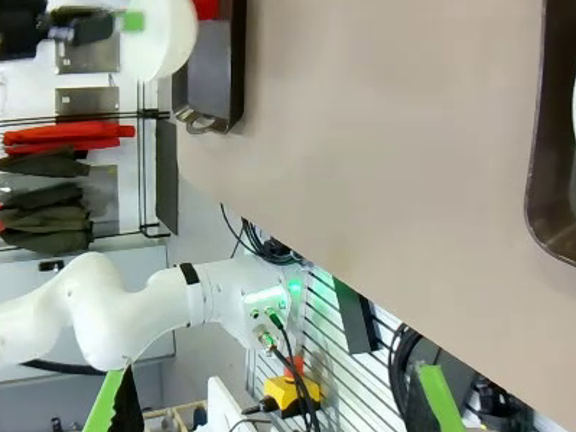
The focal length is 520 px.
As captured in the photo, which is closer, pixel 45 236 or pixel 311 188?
pixel 311 188

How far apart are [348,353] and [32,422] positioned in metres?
4.222

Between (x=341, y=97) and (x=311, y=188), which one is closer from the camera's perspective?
(x=341, y=97)

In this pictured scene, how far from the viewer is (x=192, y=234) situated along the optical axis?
3.795 m

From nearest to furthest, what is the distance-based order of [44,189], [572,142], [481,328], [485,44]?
[572,142]
[485,44]
[481,328]
[44,189]

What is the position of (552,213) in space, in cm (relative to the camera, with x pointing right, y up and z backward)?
(17.5, 0.3, -31.6)

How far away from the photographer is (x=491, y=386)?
540 millimetres

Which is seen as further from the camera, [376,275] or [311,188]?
[311,188]

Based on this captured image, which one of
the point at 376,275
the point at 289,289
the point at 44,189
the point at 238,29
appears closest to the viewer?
the point at 376,275

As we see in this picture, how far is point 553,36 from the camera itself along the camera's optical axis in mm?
286

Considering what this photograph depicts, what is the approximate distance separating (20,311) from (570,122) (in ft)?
2.578

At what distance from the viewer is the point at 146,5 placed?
0.533m

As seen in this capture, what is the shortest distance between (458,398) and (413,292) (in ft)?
0.740

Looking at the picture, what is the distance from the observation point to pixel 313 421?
88.1 cm

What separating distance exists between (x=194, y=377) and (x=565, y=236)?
391.0cm

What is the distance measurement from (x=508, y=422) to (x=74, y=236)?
3855 mm

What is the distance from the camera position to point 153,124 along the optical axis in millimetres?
3962

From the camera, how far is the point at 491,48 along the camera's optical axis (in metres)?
0.358

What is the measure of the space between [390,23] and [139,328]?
0.614 metres

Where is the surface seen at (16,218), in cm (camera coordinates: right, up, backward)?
(-207.0, -0.8, -363.5)

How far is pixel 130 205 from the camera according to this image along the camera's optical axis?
4.064 m

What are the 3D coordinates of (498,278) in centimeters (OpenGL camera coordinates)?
(16.2, -4.6, -37.7)

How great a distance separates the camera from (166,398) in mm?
4741
